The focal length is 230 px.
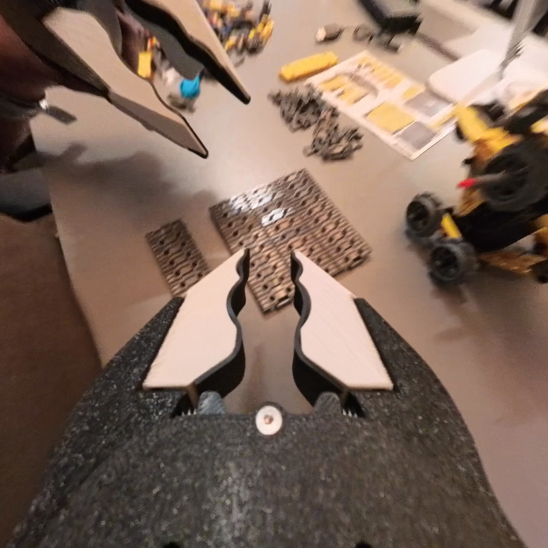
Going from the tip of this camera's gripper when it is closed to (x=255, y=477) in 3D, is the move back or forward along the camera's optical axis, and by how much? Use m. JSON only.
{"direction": "back", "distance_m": 0.109}

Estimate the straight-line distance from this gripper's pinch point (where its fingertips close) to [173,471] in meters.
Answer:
0.122

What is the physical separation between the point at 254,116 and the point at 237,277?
28.2 cm

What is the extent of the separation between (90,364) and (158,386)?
6.20 inches

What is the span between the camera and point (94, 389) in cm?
6.2

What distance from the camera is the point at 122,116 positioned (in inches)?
11.49

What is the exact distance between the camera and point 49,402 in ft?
0.490

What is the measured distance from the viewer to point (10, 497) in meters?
0.121

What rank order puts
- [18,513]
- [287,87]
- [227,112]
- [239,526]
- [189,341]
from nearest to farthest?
[239,526], [189,341], [18,513], [227,112], [287,87]

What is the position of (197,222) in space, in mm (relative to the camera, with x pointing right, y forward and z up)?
(-77, 231, 52)

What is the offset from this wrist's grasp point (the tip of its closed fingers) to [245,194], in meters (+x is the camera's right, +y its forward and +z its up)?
(-0.030, 0.086, 0.068)

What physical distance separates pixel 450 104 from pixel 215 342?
0.436 meters

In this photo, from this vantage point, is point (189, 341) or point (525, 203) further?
point (525, 203)

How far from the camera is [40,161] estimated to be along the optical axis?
0.260 metres

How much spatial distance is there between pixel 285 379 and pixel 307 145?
25.5cm

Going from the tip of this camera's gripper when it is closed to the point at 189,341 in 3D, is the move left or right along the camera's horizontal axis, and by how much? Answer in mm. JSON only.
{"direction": "left", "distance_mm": 28}

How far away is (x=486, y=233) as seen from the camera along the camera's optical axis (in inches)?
7.45

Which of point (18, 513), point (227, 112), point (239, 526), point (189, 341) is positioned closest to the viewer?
point (239, 526)

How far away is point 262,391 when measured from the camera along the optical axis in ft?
0.562

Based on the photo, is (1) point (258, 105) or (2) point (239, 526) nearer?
(2) point (239, 526)

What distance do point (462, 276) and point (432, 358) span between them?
0.227ft

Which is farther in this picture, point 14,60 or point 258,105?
point 258,105

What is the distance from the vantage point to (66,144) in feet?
0.888

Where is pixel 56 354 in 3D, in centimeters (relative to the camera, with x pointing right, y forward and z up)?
(-15.7, 16.6, -5.8)

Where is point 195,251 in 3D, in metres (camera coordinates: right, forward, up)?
(-0.072, 0.212, 0.021)

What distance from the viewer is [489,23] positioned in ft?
1.330

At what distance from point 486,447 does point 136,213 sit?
0.347 m
